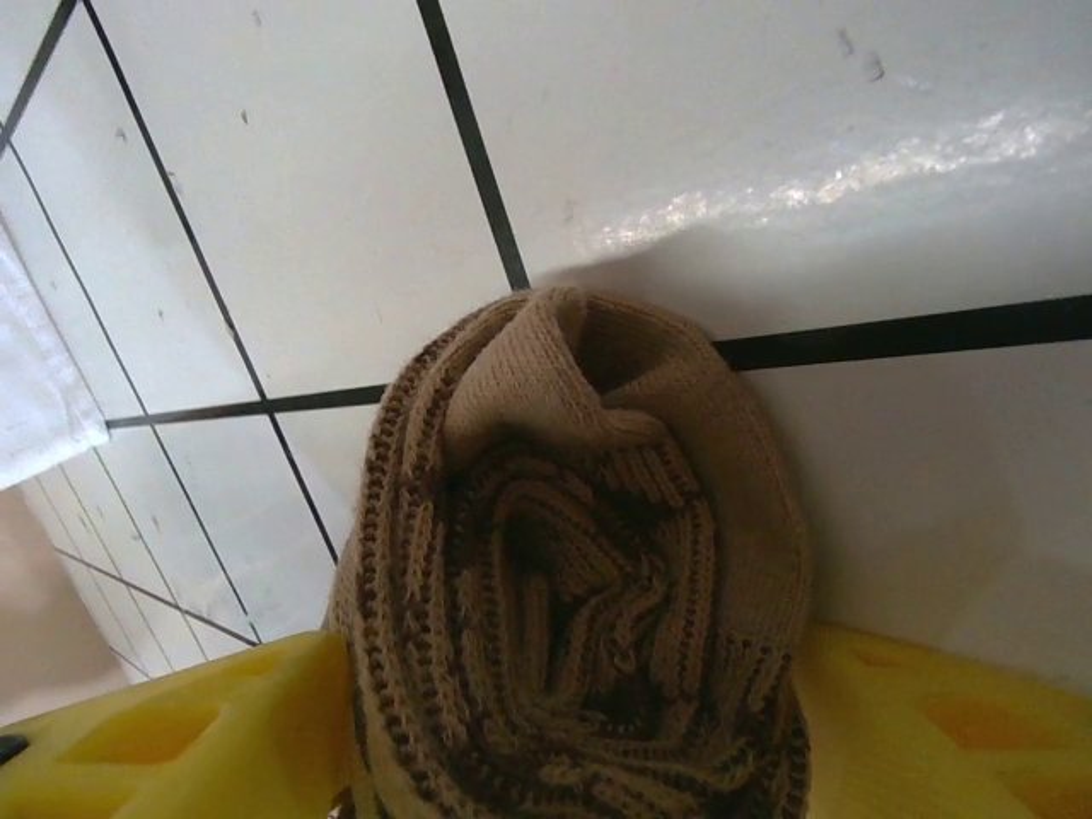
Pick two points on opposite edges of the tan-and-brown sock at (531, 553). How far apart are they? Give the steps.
Real size: about 5.6 cm
Edges: (347, 553), (806, 553)
Apparent size = 806 - 347 = 459 px
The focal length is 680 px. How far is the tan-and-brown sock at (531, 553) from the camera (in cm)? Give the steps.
Distance = focal length * real size / apparent size = 680 * 5.6 / 459 = 8.3 cm
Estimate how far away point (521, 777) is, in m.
0.07
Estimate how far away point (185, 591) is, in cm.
31.5
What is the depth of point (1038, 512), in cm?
6.6
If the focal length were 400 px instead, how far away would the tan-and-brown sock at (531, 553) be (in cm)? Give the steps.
Distance = focal length * real size / apparent size = 400 * 5.6 / 459 = 4.9 cm
